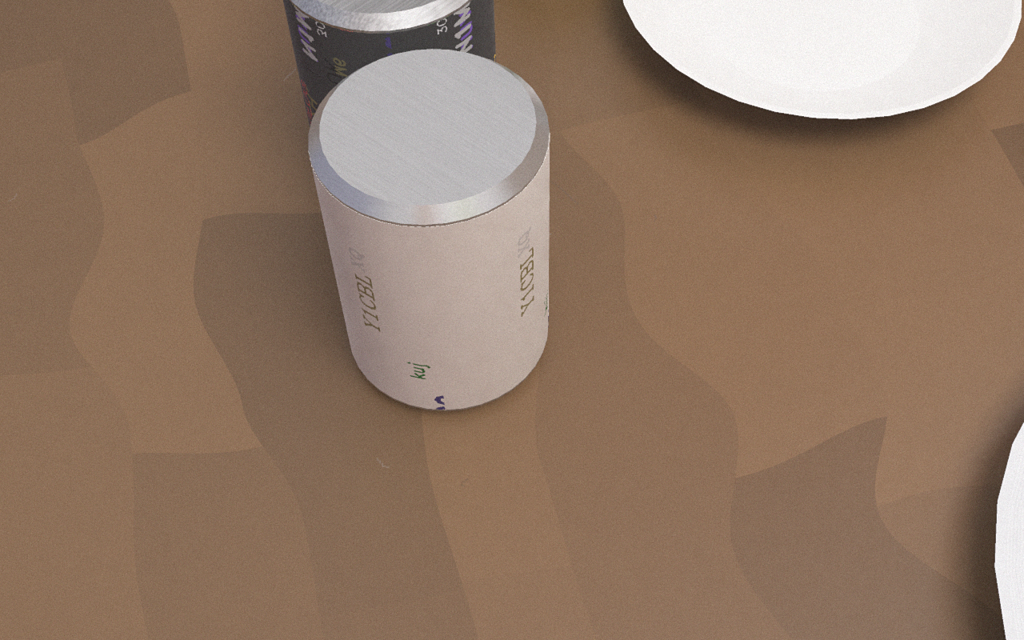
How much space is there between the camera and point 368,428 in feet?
1.473

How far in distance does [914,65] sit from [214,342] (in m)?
0.316

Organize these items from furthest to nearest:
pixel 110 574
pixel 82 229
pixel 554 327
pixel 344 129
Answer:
pixel 82 229, pixel 554 327, pixel 110 574, pixel 344 129

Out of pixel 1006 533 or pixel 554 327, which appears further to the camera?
pixel 554 327

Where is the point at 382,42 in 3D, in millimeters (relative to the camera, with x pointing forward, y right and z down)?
(419, -43, -92)

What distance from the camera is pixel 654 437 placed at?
17.50 inches

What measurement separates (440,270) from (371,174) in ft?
0.118

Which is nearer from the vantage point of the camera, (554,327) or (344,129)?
(344,129)

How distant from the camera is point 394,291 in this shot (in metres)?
0.394

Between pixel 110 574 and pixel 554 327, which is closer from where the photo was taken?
pixel 110 574

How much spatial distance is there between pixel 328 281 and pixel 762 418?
0.172 meters

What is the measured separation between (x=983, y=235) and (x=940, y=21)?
0.117 m

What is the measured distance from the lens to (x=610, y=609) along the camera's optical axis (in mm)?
407

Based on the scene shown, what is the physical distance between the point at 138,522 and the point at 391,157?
0.158 metres

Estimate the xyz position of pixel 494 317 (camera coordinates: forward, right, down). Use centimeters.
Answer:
(41.1, -0.6, -0.1)

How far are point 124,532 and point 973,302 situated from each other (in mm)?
319

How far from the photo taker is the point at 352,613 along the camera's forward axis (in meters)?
0.408

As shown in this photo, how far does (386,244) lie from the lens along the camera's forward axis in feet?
1.232

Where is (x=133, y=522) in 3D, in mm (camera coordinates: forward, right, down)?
(429, -129, 69)

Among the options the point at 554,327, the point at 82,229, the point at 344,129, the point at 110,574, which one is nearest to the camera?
the point at 344,129

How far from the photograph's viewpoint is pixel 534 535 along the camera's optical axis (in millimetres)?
423

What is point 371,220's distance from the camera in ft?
1.211

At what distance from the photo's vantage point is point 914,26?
561mm
